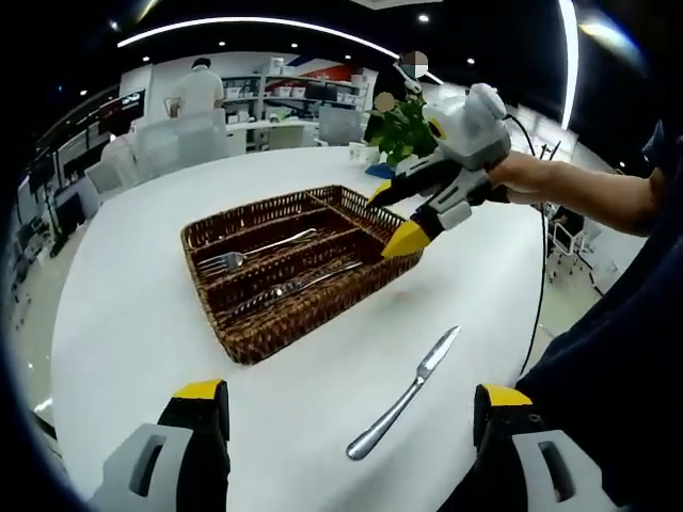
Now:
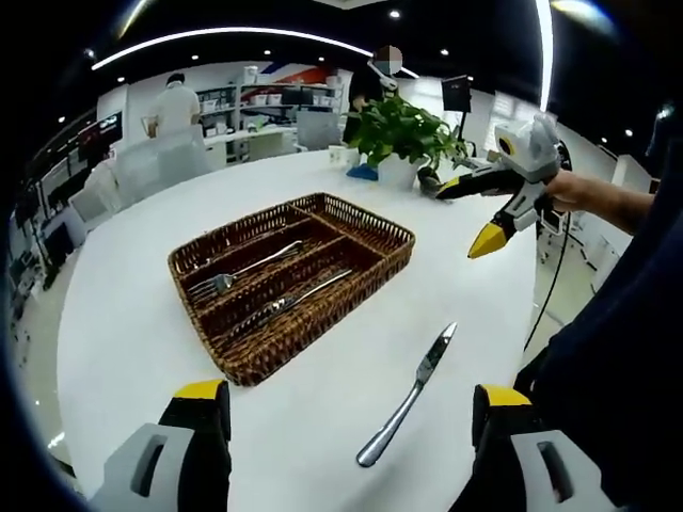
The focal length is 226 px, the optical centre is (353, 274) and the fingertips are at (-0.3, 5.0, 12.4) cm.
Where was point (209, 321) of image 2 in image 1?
[215, 296]
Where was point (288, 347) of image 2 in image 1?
[292, 329]
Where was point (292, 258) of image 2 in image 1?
[305, 244]
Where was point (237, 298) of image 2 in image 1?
[246, 276]
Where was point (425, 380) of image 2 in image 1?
[424, 378]
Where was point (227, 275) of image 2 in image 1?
[239, 254]
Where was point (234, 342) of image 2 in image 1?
[237, 320]
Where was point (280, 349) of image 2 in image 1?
[283, 330]
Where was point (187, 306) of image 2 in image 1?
[195, 278]
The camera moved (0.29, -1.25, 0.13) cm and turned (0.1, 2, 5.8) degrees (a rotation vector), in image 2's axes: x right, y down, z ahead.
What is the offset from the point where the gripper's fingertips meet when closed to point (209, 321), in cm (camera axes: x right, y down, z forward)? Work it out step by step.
Match in image 1: (215, 296)
Lens distortion: too large to triangulate
Depth ≈ 21.7 cm
Right of the camera ≈ -16.6 cm
Down from the camera ≈ 5.4 cm
From the fingertips = (right, down, depth) − fingertips = (-16.6, 5.4, 21.7) − (-0.3, 5.0, 12.4) = (-16.3, 0.4, 9.3) cm
Would closing now pinch that exact spot? no
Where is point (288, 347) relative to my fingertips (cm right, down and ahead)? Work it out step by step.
Match in image 1: (292, 329)
Lens distortion: too large to triangulate
Depth ≈ 22.1 cm
Right of the camera ≈ -6.8 cm
Down from the camera ≈ 7.6 cm
From the fingertips = (right, down, depth) − fingertips = (-6.8, 7.6, 22.1) − (-0.3, 5.0, 12.4) = (-6.5, 2.6, 9.7) cm
Would closing now pinch that exact spot? no
